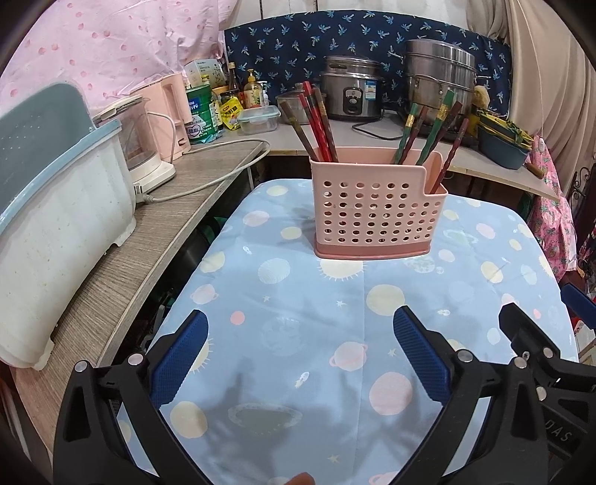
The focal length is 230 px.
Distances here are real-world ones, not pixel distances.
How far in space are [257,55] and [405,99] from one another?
2.473 feet

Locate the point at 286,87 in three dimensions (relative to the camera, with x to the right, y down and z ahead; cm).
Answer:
(-6.3, -79.5, 98.8)

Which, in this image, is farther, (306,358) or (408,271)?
(408,271)

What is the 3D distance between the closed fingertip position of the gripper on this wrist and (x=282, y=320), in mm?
151

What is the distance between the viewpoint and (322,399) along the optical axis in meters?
0.19

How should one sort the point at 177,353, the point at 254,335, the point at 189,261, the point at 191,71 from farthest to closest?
the point at 191,71
the point at 189,261
the point at 254,335
the point at 177,353

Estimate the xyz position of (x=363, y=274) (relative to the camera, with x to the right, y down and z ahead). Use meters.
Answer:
(0.089, 0.045, 0.307)

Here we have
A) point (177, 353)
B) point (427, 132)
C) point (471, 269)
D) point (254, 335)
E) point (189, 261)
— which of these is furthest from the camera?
point (427, 132)

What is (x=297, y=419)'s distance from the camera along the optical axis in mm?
178

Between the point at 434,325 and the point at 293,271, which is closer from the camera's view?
the point at 434,325

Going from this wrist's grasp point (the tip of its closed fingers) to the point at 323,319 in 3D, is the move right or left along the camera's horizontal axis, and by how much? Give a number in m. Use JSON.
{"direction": "right", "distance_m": 0.030}

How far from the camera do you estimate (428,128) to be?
0.62m

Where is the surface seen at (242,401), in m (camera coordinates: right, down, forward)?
(-0.060, 0.169, 0.195)

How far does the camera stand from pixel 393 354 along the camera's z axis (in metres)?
0.22

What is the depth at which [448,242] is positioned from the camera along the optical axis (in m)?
0.34

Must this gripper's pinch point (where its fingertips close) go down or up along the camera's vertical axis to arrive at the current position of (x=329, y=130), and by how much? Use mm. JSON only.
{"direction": "up", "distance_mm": 176}

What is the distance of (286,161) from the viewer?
646mm

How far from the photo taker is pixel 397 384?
192mm

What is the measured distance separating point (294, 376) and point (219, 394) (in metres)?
0.09

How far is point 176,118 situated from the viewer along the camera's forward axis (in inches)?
19.27

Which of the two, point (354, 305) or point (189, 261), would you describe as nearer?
point (354, 305)

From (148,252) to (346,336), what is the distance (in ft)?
0.95

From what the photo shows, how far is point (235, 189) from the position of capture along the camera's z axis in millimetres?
608

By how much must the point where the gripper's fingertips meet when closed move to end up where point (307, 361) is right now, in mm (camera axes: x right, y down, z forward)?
(10, 96, 96)

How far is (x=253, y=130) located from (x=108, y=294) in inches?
25.98

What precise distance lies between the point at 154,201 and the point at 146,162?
0.403ft

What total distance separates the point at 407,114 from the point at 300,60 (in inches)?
22.91
